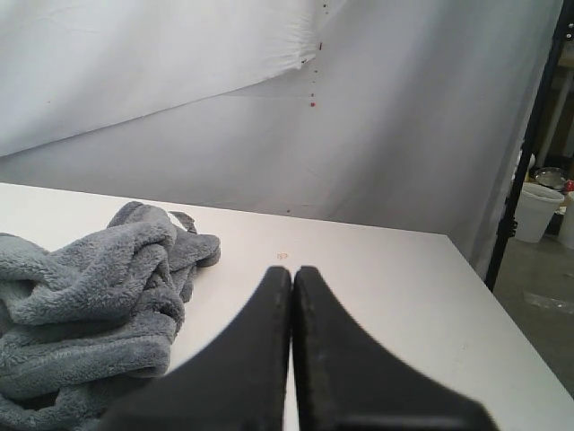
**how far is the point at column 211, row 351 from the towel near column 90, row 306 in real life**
284 millimetres.

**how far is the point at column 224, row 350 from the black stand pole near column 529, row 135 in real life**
1026 millimetres.

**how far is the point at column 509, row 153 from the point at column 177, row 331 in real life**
904 millimetres.

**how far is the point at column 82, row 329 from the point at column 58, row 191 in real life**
407 millimetres.

